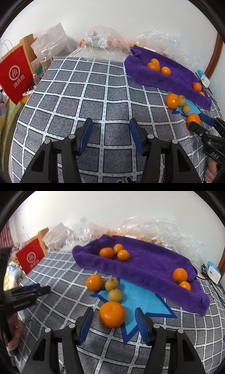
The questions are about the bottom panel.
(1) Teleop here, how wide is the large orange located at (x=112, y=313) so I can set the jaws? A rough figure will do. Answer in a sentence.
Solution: The large orange located at (x=112, y=313) measures 4cm across.
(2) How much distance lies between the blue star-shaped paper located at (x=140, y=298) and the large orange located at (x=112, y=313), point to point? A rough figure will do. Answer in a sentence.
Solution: The Euclidean distance from the blue star-shaped paper located at (x=140, y=298) to the large orange located at (x=112, y=313) measures 7cm.
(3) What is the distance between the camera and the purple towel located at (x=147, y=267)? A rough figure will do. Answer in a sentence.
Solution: In this image, the depth of the purple towel located at (x=147, y=267) is roughly 22cm.
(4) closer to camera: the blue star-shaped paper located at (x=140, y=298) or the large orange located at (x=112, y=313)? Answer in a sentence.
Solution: When the blue star-shaped paper located at (x=140, y=298) and the large orange located at (x=112, y=313) are compared by distance to the camera, the closer is the large orange.
